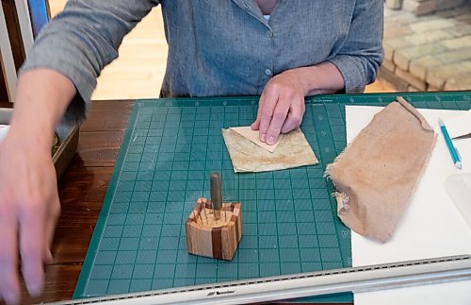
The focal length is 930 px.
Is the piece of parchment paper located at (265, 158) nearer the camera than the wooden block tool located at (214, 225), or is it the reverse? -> wooden block tool
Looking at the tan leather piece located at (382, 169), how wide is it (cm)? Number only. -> 12.9
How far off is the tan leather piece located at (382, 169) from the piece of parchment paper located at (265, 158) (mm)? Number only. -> 198
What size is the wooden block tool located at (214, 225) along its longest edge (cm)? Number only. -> 12.0
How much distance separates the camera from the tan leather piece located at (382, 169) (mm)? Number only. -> 1487
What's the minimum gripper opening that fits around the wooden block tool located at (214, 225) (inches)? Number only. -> 3.2
